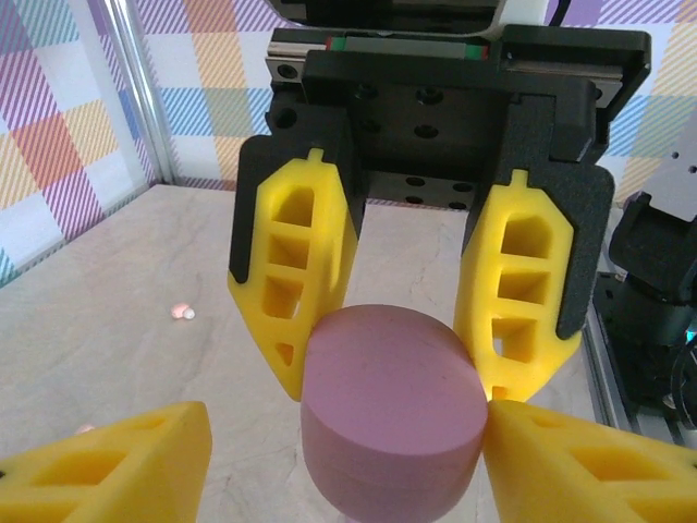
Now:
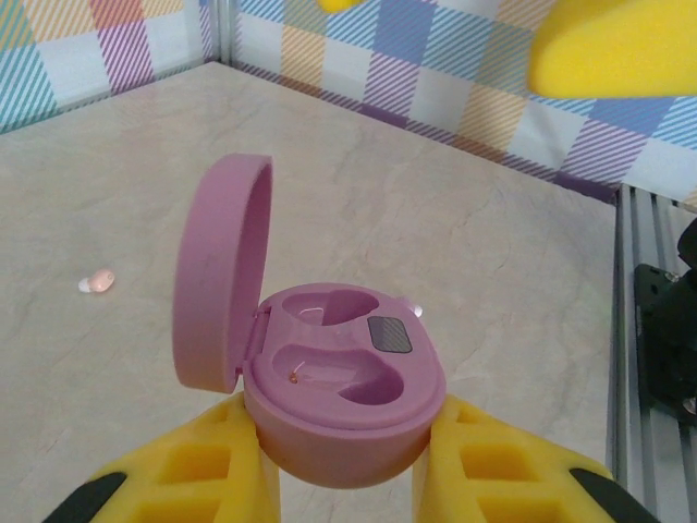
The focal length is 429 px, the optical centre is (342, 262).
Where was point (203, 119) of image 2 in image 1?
[156, 243]
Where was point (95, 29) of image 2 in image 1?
[39, 190]
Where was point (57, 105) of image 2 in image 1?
[14, 267]
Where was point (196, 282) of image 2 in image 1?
moved
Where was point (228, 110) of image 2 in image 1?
[179, 228]
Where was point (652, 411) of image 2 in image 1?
[639, 416]
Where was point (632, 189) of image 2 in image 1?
hidden
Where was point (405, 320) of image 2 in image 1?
moved
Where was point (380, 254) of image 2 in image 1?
hidden
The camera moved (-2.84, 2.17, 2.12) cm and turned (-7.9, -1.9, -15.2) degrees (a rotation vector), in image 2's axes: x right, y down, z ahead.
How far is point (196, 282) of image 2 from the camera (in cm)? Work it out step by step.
Same point in image 1: it moved, so can't triangulate
Depth by eye ≈ 5.8 cm
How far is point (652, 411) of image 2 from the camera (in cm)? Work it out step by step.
Same point in image 1: (639, 416)
Lens distortion: small
Corrected for the turn = (639, 416) rotated by (7.9, 1.9, 15.2) degrees = (602, 426)
Parallax in x = 602 - 652 = -50 px
Pixels from centre = 602 - 342 = 260 px
Depth = (focal length * move right - pixels from centre * move ahead) / parallax = (429 * (-2.84) - 260 * 2.12) / (-50) = (-1218.36 - 551.2) / (-50) = -1769.56 / (-50) = 35.4 cm
